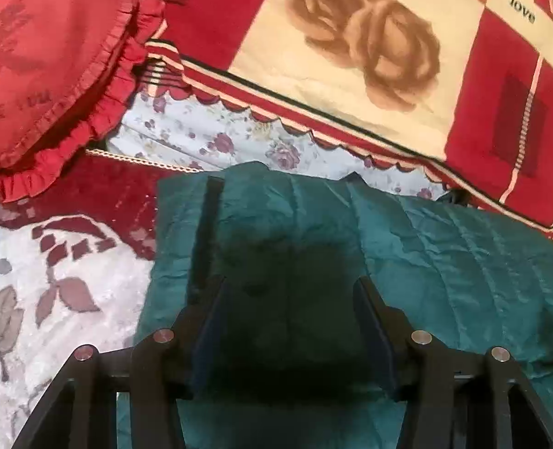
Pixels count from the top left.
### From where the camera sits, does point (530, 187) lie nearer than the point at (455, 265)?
No.

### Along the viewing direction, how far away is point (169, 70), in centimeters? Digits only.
28.3

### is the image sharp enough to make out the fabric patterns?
Yes, the patterns are reasonably clear, though the dark gripper parts show little detail.

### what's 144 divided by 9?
144 divided by 9 is 16.

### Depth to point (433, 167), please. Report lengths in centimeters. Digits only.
30.3

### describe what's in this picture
Black gripper fingers reach toward a dark green piece of fabric lying on a floral-patterned cloth, with red and cream fabrics behind it.

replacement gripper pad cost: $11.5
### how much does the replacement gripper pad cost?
$11.5

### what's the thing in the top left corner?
a red fabric item with a ruffled edge

